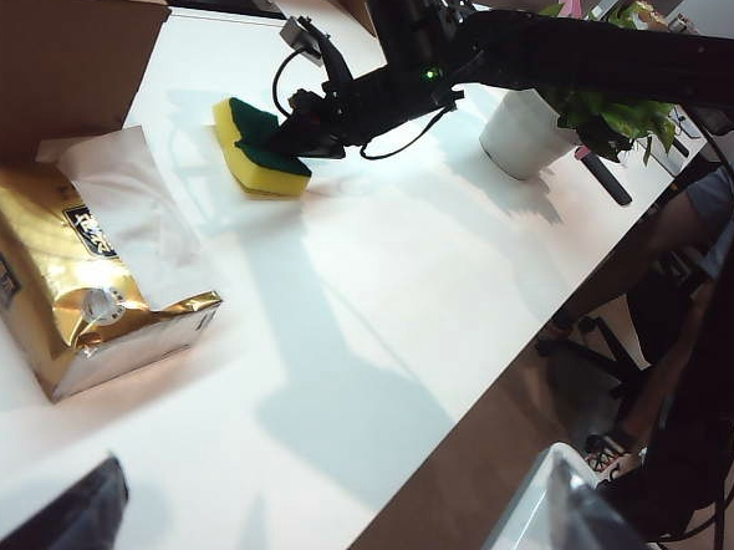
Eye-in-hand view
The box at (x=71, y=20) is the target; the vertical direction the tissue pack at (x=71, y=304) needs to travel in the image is up.
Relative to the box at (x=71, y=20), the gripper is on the right.
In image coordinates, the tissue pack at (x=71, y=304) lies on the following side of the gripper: left.
